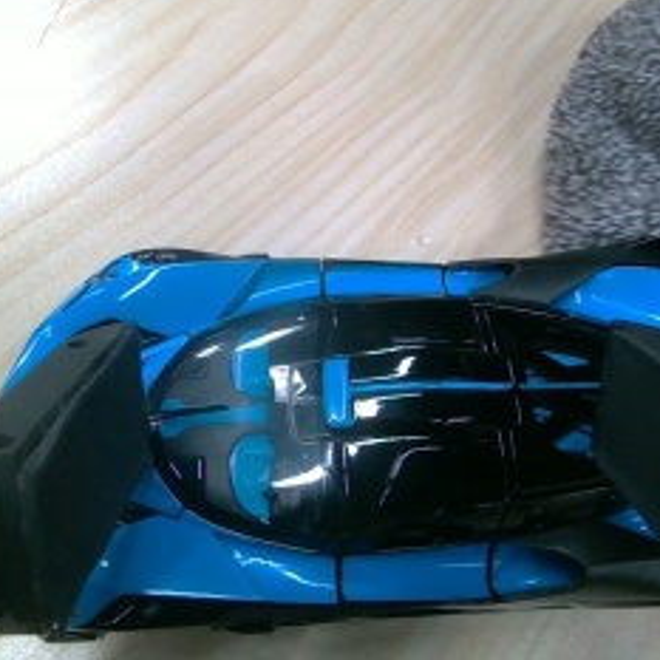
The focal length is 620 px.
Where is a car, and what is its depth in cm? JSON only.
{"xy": [372, 482], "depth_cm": 9.4}
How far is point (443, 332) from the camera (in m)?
0.103
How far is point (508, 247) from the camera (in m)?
0.155
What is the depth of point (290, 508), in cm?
9.6
